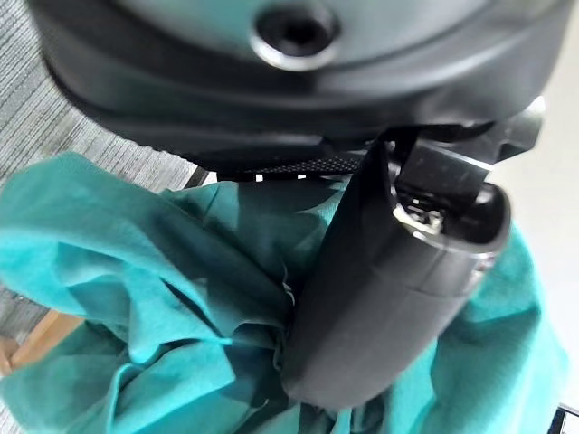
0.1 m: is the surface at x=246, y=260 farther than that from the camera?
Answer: No
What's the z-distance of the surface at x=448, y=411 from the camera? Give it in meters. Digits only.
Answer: 0.081
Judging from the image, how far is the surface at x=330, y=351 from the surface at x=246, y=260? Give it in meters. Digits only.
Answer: 0.035
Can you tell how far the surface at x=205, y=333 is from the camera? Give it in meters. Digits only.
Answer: 0.077
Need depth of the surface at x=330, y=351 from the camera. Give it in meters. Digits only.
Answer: 0.073
